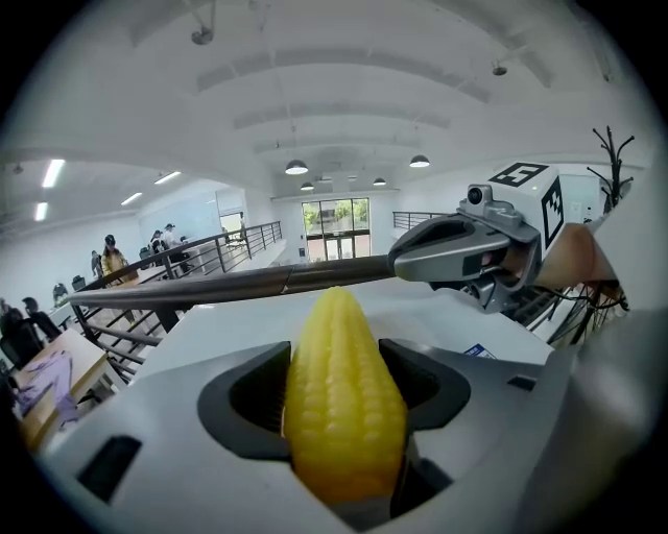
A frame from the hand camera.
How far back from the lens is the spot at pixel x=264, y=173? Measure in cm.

505.8

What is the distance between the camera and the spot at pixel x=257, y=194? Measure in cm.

482.6

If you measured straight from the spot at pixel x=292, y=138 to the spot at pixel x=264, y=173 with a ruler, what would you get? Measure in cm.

202.0

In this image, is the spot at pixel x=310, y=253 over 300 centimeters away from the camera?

Yes

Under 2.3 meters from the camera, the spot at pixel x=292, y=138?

No

